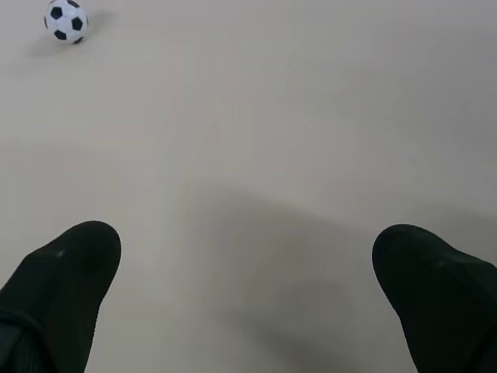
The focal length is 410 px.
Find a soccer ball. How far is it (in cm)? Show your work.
Pixel: (66, 20)
Edges: (46, 15), (87, 25)
Apparent span = √((87 − 46)² + (25 − 15)²) = 42 px
Real span ≈ 2.3 cm
Depth = focal length × real span ÷ apparent span = 410 × 2.3 ÷ 42 = 22.5 cm
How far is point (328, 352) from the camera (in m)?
0.098
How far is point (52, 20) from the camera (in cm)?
22.8
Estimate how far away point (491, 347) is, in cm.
6.4
